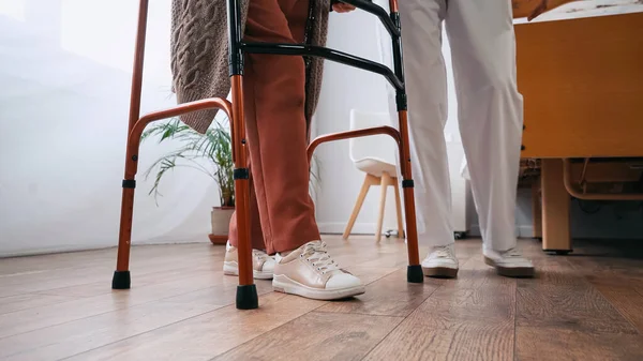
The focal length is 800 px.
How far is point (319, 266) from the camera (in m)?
1.921
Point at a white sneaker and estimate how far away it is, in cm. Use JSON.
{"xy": [314, 274], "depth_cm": 190.5}
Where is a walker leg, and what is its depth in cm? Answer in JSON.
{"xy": [241, 201], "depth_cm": 175.7}
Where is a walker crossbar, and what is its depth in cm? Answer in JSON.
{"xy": [327, 56], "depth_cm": 186.3}
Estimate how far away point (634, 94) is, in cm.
284.6
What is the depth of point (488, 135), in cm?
244.9
